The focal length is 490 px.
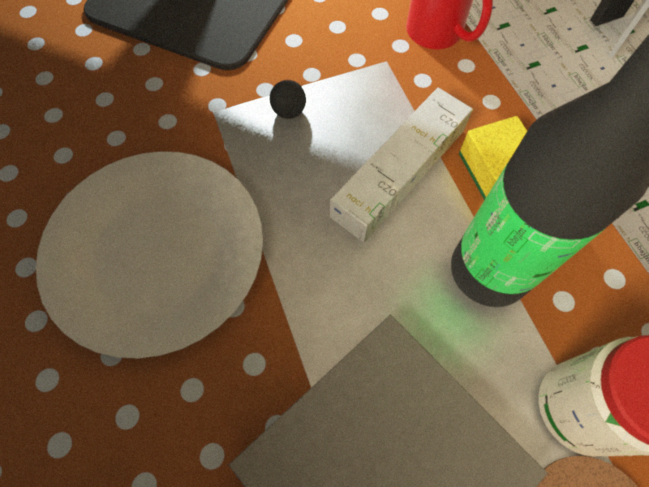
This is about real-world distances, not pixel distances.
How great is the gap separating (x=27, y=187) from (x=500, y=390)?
0.494 m

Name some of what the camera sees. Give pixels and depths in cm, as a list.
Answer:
- plate (149,255): 46.9 cm
- ball (287,99): 50.5 cm
- box (399,165): 47.0 cm

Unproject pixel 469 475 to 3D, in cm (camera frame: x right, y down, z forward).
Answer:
(10.7, 17.1, 36.5)

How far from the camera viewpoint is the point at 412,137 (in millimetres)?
483

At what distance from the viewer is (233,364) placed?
43.2cm

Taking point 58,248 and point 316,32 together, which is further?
point 316,32

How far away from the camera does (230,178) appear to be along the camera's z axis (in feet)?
1.600

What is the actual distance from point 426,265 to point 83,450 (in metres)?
0.335

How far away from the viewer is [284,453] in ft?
1.219

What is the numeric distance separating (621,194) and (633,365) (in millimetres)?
120

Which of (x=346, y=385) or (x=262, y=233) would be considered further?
(x=262, y=233)

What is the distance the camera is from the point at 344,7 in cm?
60.7

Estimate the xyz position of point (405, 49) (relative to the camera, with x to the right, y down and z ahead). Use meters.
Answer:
(0.094, -0.227, 0.579)

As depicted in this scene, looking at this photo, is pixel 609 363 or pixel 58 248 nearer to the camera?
pixel 609 363

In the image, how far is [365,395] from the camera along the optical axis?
388 mm

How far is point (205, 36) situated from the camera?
0.574 meters

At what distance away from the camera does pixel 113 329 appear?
1.417ft

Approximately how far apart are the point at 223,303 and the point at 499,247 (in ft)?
0.775
